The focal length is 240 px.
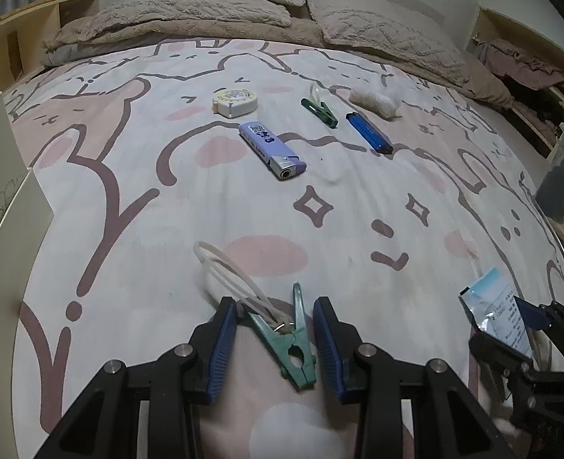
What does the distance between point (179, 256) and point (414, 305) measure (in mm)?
144

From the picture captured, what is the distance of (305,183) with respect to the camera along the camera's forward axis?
0.594 ft

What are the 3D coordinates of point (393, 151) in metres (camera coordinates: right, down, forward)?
(0.128, -0.090, 0.249)

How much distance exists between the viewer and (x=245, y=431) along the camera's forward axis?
3.11 inches

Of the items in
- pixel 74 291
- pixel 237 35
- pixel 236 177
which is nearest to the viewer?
pixel 74 291

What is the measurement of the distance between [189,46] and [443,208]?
624mm

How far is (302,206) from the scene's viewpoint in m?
0.17

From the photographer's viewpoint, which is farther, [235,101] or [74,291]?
[235,101]

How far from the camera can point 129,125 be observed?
0.717 feet

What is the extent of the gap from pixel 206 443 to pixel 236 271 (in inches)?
3.58

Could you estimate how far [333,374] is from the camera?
74 mm

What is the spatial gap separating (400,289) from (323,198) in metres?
0.08

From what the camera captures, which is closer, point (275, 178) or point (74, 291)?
point (74, 291)

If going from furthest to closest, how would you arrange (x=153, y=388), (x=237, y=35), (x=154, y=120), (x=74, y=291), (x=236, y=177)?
(x=237, y=35)
(x=154, y=120)
(x=236, y=177)
(x=74, y=291)
(x=153, y=388)

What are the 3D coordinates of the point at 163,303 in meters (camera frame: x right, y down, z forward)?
(-0.061, 0.038, 0.111)

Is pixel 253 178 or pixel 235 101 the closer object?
pixel 253 178

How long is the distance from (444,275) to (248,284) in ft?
0.46

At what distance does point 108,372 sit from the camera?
0.06 meters

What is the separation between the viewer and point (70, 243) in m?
0.12

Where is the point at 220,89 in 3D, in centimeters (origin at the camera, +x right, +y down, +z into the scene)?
(-8.1, -19.0, 28.3)

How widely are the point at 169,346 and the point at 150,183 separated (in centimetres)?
12.1

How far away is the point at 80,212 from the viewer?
0.452 ft

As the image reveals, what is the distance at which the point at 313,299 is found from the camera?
12.5 centimetres
